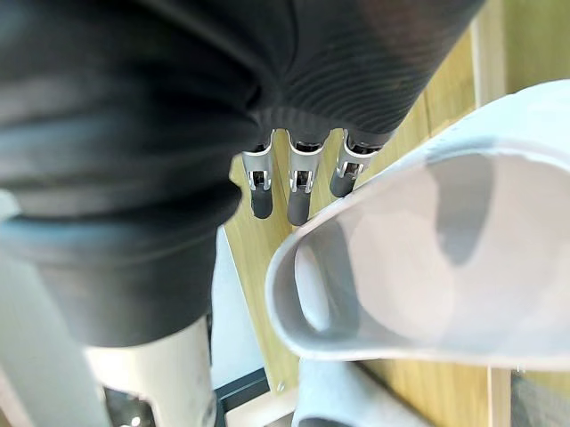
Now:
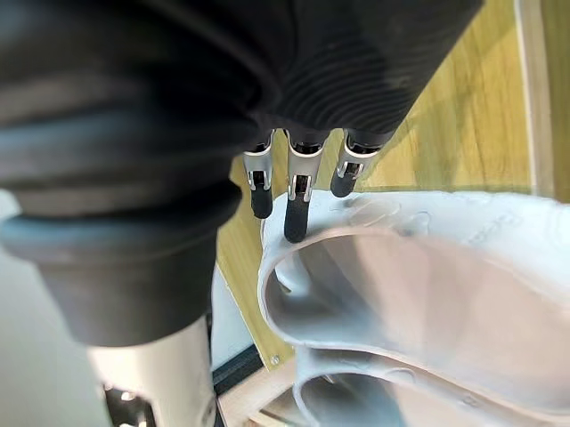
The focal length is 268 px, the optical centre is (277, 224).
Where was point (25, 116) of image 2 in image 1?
on the gripper
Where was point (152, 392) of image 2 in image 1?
on the gripper
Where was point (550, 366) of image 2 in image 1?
out of view
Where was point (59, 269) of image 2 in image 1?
on the gripper
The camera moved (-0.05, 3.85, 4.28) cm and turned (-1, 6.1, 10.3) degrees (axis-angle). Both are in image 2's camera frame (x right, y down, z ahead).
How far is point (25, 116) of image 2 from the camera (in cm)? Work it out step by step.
Match in image 1: it moves with the camera, so can't triangulate
Estimated depth ≈ 3.6 cm
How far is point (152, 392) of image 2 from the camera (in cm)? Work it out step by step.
Match in image 1: it moves with the camera, so can't triangulate
Estimated depth ≈ 6.1 cm
